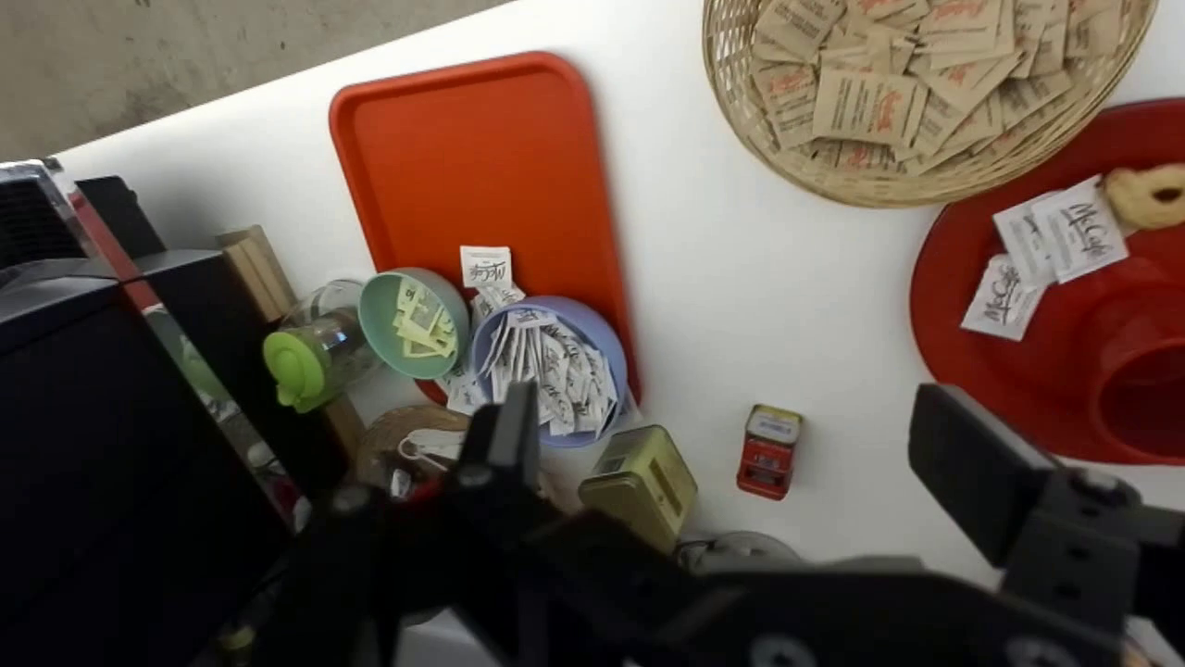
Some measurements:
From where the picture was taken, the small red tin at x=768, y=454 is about 58 cm away.
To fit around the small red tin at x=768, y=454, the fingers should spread 4 cm.
